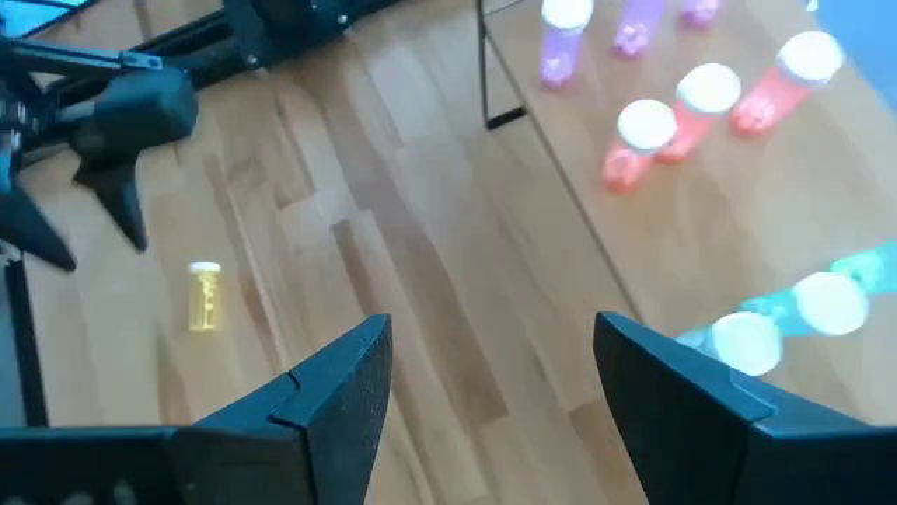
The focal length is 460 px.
[INFO] the white cap located at (833,302) left or right of hand: right
[INFO] the pink bottle located at (810,55) left-right relation to gripper: right
[INFO] the pink bottle located at (810,55) depth (from camera): 22.6 cm
